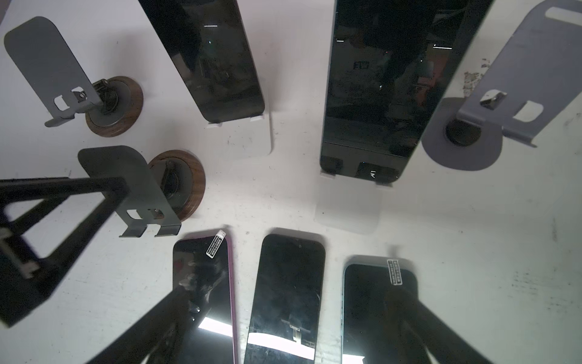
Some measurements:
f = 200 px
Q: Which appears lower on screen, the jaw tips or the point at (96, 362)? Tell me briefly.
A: In the photo, the point at (96, 362) appears lower than the jaw tips.
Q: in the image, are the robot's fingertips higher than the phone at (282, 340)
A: Yes.
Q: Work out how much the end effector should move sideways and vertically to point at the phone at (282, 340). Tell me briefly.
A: You'd go 0.3 inches left and 5.8 inches down.
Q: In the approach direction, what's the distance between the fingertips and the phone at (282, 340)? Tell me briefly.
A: 2.3 inches or so.
